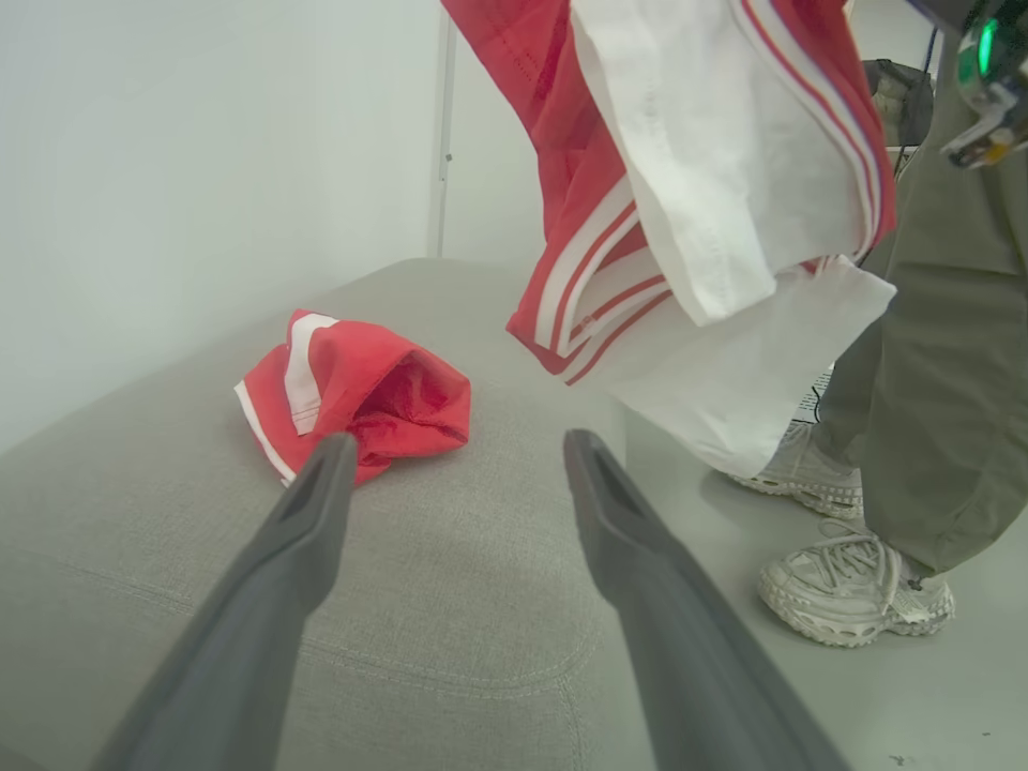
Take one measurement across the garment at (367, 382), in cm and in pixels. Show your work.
True size ≈ 15.6 cm
Opposite edges: (251, 426), (436, 357)
Size in the image = √((436 - 251)² + (426 - 357)²) = 197 px
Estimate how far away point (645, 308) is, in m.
0.233
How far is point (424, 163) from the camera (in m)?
1.451
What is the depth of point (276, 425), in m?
0.407
